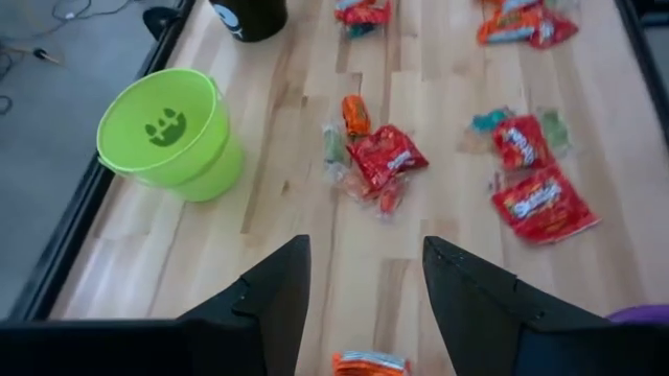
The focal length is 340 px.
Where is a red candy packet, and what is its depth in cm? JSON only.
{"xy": [541, 208], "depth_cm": 36.2}
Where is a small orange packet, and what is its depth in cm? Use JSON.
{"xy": [359, 124], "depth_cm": 44.9}
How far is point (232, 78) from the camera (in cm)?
55.8
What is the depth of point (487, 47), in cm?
49.3
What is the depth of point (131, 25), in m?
2.19
